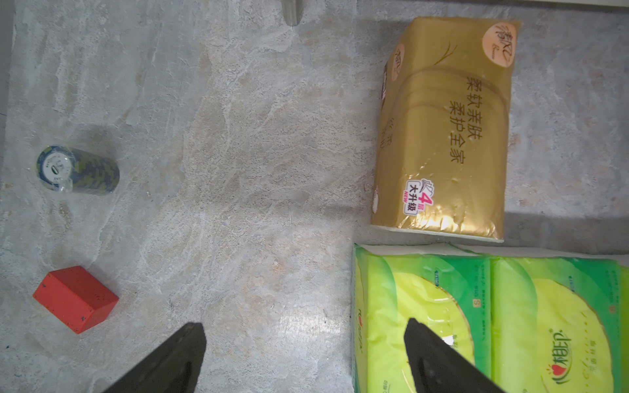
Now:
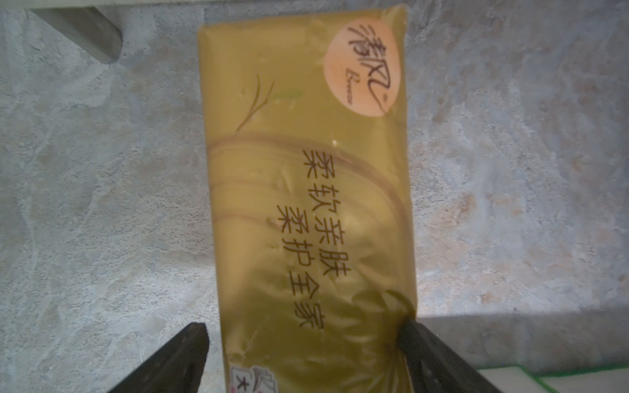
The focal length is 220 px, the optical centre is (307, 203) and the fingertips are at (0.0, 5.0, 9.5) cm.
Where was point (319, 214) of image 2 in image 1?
[470, 107]
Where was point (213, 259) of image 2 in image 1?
[344, 157]
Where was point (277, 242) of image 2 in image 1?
[447, 118]
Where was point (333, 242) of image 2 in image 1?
[475, 121]
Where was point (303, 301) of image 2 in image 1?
[455, 148]
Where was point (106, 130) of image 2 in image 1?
[285, 67]
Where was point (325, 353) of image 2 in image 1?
[461, 176]
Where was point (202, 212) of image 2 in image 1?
[342, 126]
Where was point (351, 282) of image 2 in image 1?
[481, 142]
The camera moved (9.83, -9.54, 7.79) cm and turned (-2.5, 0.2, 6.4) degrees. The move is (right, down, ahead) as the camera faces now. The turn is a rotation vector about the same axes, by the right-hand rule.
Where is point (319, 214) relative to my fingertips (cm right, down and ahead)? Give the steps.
Same point in image 1: (470, 107)
Lens distortion: small, but non-square pixels can throw off triangulation
Depth ≈ 7.7 cm
Right of the camera = (x - centre x) · depth / focal length = (319 - 307) · 7.7 / 220 = 0.4 cm
Down from the camera = (y - centre y) · depth / focal length = (214 - 203) · 7.7 / 220 = 0.4 cm
Offset = (right, down, depth) - fingertips = (0.4, 0.4, 7.7) - (0.0, 5.0, 9.5) = (0.4, -4.6, -1.8) cm
If I closed now, would that point be between the fingertips? no
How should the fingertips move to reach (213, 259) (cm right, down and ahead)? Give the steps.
Same point in image 1: (344, 157)
Lens distortion: small
With the camera's turn undone = (344, 157) rotated by (2.5, -0.2, -6.4) degrees = (338, 143)
Parallax in x = 338 - 213 = 125 px
Pixels from centre = 338 - 307 = 31 px
Depth = (focal length · move right - pixels from centre · move ahead) / parallax = (220 · 9.83 - 31 · 7.79) / 125 = (2162.6 - 241.49) / 125 = 1921.11 / 125 = 15.4 cm
Right of the camera ≈ -6.6 cm
Down from the camera ≈ 3.7 cm
Offset = (right, down, depth) - fingertips = (-6.6, 3.7, 15.4) - (0.0, 5.0, 9.5) = (-6.6, -1.3, 5.9) cm
If I closed now, would that point be between the fingertips? no
